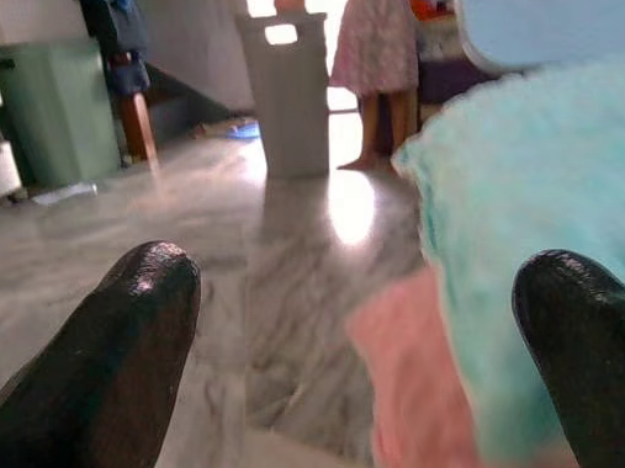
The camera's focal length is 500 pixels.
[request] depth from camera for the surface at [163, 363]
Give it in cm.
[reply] It's 8.4 cm away.
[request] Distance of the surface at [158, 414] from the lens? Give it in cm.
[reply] That's 8.2 cm.
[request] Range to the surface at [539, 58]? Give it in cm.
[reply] I'd say 35.9 cm.
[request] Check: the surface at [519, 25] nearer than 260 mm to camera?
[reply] no
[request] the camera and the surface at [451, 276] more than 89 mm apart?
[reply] yes
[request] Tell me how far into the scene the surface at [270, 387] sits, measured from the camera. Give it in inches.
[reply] 32.7 in.
